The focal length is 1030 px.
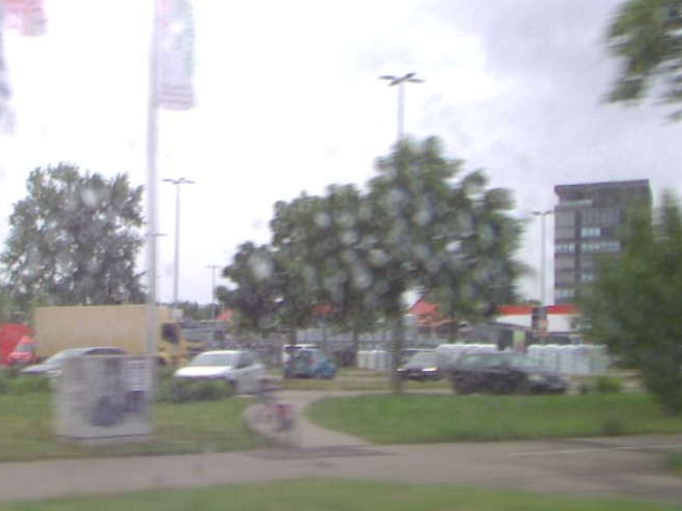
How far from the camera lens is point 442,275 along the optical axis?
28503 millimetres

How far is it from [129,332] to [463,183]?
79.8 feet

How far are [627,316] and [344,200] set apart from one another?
837 cm

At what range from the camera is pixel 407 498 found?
913cm

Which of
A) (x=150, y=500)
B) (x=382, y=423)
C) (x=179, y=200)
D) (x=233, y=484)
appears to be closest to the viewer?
(x=150, y=500)

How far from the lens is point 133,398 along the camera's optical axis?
14566 millimetres

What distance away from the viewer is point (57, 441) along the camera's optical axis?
46.4 ft

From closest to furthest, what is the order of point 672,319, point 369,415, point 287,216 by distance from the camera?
point 369,415 → point 672,319 → point 287,216

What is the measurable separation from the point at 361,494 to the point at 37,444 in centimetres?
606

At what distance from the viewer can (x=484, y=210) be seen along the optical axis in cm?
3012

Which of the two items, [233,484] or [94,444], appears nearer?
[233,484]

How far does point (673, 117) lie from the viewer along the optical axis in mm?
18144

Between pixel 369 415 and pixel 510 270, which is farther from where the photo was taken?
pixel 510 270

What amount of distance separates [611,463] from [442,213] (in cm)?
1480

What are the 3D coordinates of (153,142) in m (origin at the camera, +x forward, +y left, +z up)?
(24.24, 4.46, 2.58)

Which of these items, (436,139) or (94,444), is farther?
(436,139)

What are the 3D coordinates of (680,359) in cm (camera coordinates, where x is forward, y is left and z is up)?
(2422, -740, -230)

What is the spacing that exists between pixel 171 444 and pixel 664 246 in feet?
43.9

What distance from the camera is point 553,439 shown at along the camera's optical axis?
60.7 ft

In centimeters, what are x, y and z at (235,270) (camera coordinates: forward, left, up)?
(4522, 468, -62)

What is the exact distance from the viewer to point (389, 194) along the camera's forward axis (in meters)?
28.1

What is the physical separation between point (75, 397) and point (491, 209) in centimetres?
1798

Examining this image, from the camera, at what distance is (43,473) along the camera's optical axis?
11393 millimetres
